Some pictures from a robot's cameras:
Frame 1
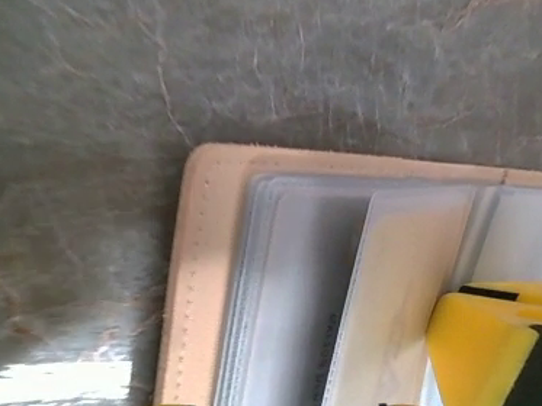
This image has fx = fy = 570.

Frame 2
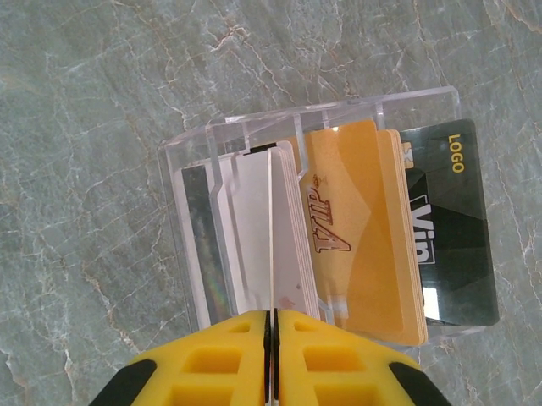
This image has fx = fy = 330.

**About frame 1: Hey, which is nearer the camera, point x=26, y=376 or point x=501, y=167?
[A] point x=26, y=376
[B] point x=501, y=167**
A

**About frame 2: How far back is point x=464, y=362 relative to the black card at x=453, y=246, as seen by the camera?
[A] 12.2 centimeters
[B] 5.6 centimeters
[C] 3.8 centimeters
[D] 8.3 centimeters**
D

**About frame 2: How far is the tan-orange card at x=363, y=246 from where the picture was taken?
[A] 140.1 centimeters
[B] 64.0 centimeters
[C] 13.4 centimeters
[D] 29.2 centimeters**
C

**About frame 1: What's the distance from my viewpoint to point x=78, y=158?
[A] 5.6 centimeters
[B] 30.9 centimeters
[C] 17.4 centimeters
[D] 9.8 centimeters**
D

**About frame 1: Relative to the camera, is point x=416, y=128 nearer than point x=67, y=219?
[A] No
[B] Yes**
A

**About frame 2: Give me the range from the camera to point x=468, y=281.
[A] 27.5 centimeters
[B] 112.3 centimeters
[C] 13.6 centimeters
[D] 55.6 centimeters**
C

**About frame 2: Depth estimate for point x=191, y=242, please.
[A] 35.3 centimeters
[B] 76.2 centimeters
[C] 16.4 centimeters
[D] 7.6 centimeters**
C

